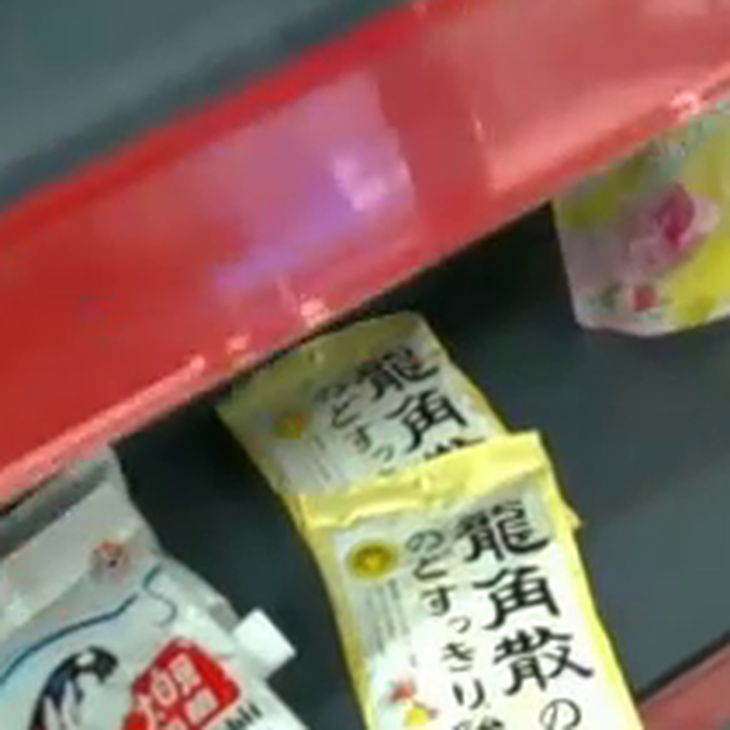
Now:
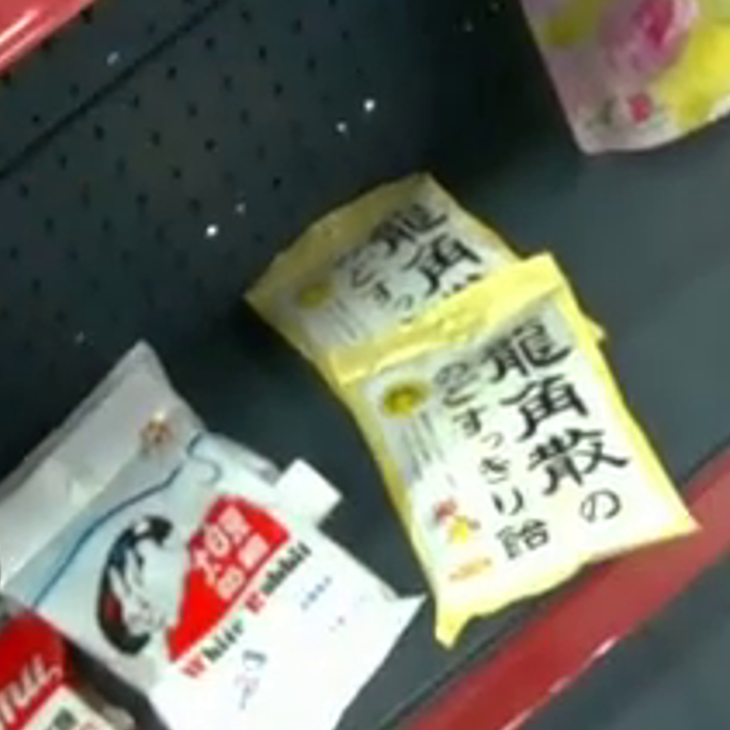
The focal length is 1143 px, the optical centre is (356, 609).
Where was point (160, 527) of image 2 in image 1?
[105, 662]
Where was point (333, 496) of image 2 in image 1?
[288, 650]
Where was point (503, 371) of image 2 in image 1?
[478, 551]
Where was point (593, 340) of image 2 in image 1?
[570, 533]
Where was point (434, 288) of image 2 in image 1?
[416, 445]
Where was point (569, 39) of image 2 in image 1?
[586, 222]
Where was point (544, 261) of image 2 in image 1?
[531, 439]
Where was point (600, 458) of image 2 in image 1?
[565, 664]
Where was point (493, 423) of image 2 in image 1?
[461, 606]
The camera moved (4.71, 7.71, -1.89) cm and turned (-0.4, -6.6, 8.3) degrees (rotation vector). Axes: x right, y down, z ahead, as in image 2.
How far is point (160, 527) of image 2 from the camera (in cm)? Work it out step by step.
Match in image 1: (105, 662)
Lens distortion: small
Corrected for the turn = (105, 662) rotated by (0.4, 6.6, -8.3) degrees = (249, 679)
Shift in y = 679 - 527 = 152 px
Pixels from centre = 679 - 609 = 70 px
Depth = (focal length · move down - pixels from centre · move ahead) / shift = (1143 · 7.71 - 70 · (-1.89)) / 152 = (8812.53 - (-132.3)) / 152 = 8944.83 / 152 = 58.8 cm
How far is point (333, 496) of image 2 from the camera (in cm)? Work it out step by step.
Match in image 1: (288, 650)
Lens distortion: small
Corrected for the turn = (288, 650) rotated by (0.4, 6.6, -8.3) degrees = (425, 642)
Shift in y = 642 - 496 = 146 px
Pixels from centre = 642 - 609 = 33 px
Depth = (focal length · move down - pixels from centre · move ahead) / shift = (1143 · 7.71 - 33 · (-1.89)) / 146 = (8812.53 - (-62.37)) / 146 = 8874.9 / 146 = 60.8 cm
